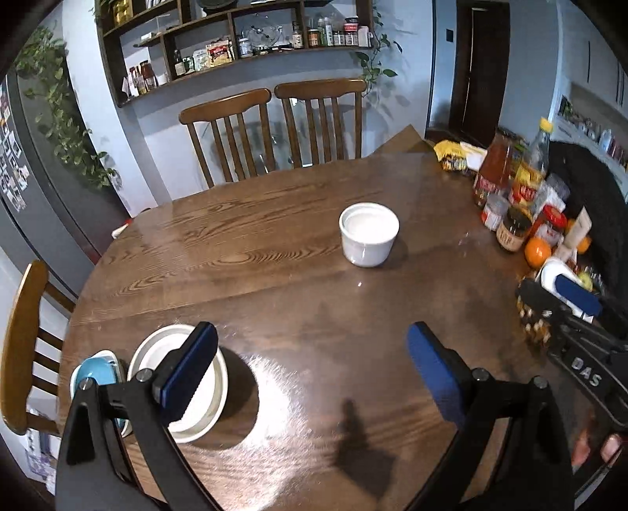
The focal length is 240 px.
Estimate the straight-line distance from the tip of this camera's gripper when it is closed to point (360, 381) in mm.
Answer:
166

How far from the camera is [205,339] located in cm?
9.6

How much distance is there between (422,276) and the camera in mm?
333

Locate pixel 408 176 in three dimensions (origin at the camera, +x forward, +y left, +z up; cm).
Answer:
(50.9, -21.6, 18.6)

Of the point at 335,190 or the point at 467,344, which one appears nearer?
the point at 467,344

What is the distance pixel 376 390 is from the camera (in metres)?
0.237

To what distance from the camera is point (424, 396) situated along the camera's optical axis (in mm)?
223

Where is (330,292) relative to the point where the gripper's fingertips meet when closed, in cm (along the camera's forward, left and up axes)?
(19.9, -2.1, -1.4)

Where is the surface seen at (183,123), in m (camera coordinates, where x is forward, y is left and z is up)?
(0.849, 0.596, 0.604)

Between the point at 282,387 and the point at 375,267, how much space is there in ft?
0.696

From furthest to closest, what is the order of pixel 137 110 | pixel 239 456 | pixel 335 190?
pixel 137 110 → pixel 335 190 → pixel 239 456

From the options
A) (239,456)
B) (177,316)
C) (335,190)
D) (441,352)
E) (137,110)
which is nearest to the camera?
(441,352)

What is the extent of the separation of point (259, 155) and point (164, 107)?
2.042ft

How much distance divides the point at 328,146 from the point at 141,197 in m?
1.085

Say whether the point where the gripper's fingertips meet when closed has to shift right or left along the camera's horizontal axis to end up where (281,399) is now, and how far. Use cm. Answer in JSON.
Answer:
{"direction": "left", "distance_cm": 3.8}

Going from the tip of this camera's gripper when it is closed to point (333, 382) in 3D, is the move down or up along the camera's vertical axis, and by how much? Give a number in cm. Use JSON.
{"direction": "down", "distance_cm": 10.9}

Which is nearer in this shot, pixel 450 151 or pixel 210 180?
pixel 450 151

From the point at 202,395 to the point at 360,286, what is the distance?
25.8 cm

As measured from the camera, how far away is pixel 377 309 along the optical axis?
306mm

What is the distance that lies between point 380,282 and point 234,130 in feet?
3.532

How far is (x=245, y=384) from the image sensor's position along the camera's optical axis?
0.251 meters

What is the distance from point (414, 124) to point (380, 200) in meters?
1.235

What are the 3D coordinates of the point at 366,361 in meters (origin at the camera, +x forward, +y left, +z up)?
(0.262, -0.061, -0.123)

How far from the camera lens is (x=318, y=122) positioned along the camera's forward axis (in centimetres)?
108.0

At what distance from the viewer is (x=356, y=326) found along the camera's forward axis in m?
0.293

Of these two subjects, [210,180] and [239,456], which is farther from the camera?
[210,180]

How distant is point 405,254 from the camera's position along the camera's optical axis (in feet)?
1.189
